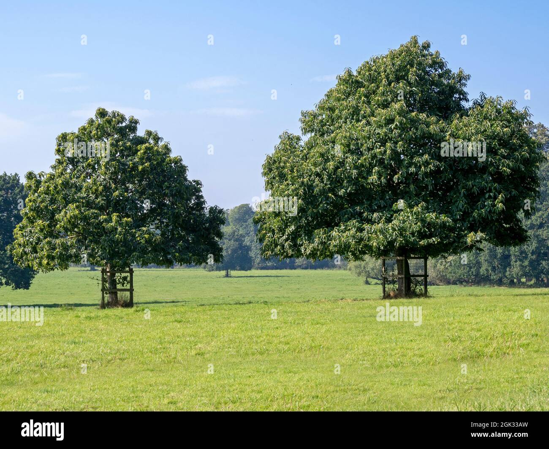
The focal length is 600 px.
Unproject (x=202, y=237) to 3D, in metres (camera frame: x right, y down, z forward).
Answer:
(-4.45, 0.82, 37.22)

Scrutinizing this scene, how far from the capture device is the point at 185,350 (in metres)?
19.5

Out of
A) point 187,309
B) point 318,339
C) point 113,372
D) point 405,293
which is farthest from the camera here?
point 405,293

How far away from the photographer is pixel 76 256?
33938mm

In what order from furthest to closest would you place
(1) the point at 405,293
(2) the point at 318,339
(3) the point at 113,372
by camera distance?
(1) the point at 405,293, (2) the point at 318,339, (3) the point at 113,372

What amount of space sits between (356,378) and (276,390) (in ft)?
8.78

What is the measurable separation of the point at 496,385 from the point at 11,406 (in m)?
11.2

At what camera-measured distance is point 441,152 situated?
104 feet

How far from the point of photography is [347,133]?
108 ft

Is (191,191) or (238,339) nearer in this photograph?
(238,339)

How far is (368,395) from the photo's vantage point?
534 inches

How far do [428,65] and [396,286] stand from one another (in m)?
13.2

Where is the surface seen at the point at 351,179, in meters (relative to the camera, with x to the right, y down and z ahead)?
(4.17, -2.42, 32.75)

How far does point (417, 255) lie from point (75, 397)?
2699 cm

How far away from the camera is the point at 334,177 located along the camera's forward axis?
32969 millimetres

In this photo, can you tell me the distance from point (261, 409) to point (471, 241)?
2177 cm

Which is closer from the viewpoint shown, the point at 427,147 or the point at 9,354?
the point at 9,354

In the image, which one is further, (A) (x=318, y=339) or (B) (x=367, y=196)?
(B) (x=367, y=196)

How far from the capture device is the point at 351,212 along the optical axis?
3319 centimetres

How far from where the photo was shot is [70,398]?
44.0 ft

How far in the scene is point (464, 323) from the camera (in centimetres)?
2250

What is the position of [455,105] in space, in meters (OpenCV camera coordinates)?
(10.67, -6.99, 35.44)

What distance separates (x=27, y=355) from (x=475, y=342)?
567 inches
